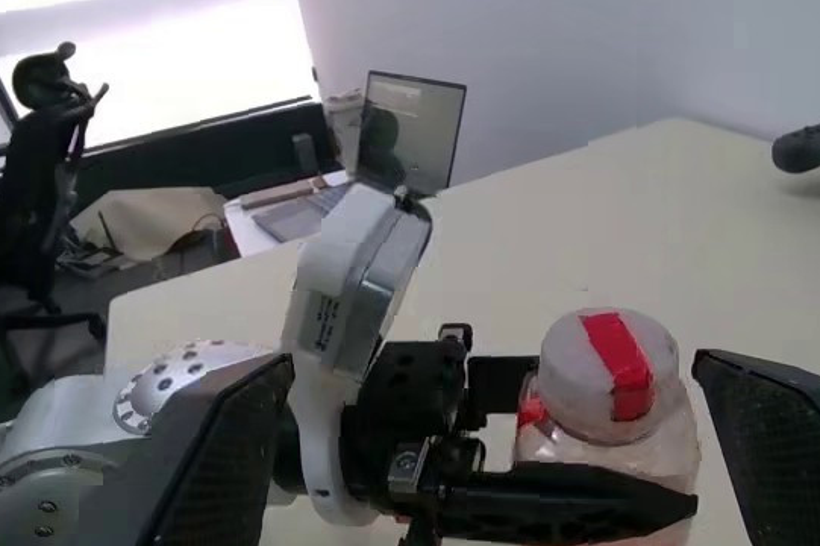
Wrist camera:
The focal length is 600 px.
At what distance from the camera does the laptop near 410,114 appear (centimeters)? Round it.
107 cm

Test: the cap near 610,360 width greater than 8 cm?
No

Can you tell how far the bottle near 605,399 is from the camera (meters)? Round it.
0.15 m

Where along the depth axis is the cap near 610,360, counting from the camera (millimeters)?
158 mm

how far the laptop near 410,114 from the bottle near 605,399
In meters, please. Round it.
1.00 m

